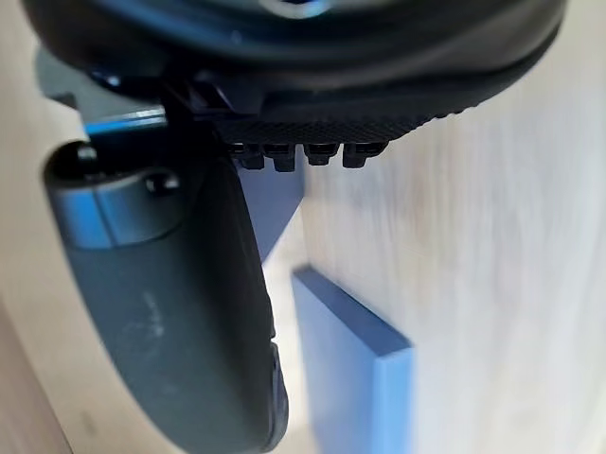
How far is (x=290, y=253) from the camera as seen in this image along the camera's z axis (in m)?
0.457

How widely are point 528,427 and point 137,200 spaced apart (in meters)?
0.228

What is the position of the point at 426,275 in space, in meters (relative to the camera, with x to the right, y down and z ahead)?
(0.088, 0.034, 0.212)

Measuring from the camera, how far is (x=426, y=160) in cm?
18.2

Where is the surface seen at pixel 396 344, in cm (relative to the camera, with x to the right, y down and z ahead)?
(7.8, 10.1, 25.1)

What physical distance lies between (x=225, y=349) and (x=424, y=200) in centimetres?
17.1

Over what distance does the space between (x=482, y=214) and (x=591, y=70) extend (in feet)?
0.246

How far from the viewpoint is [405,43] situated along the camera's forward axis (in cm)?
4.1

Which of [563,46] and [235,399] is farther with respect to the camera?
[563,46]

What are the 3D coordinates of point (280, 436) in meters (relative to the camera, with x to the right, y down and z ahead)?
(-0.009, 0.067, 0.093)

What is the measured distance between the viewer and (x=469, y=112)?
147 mm

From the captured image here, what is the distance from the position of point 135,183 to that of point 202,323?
0.028 meters

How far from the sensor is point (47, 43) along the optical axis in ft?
0.141

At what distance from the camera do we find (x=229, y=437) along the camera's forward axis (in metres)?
0.069

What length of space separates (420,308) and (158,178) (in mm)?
227

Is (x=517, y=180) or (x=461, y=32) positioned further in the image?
(x=517, y=180)

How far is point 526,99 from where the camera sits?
121mm

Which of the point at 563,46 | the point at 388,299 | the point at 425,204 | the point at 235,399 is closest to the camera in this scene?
the point at 235,399

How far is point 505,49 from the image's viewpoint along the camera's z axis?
46mm

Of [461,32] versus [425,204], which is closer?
[461,32]

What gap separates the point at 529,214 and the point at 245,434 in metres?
0.146

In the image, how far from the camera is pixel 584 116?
10.4cm

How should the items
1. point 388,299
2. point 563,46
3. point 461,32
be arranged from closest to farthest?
point 461,32 < point 563,46 < point 388,299
